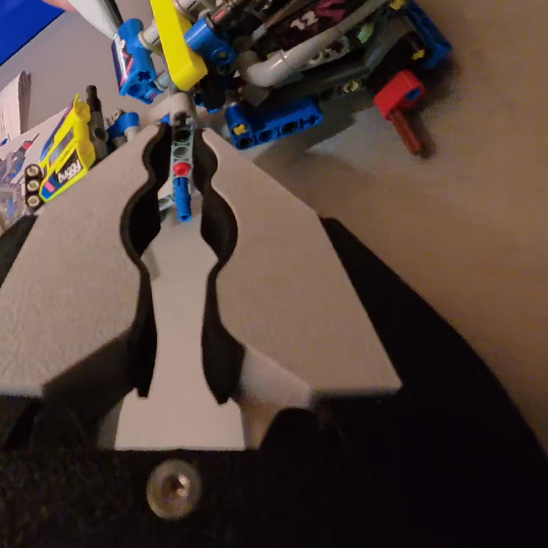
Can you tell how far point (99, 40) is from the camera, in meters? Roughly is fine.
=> 0.28 meters.
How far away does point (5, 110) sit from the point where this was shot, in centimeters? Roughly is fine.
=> 30 centimeters.
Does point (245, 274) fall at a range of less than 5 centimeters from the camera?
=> No.
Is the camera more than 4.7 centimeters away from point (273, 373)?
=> Yes.
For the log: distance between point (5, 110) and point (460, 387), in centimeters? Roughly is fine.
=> 36 centimeters.
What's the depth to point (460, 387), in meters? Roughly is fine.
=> 0.08 meters.
